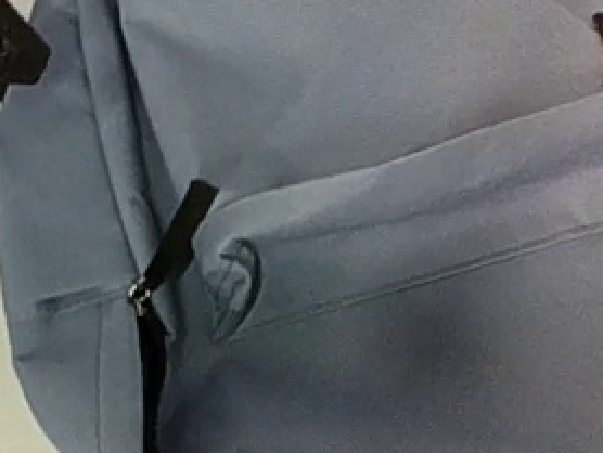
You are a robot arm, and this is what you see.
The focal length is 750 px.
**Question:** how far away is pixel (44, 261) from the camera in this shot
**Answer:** Approximately 11.5 in

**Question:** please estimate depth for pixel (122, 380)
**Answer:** Approximately 9.7 in

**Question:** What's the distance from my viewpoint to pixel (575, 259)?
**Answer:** Approximately 11.5 in

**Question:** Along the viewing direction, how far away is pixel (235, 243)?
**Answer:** Approximately 11.5 in

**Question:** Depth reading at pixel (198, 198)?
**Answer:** Approximately 11.6 in

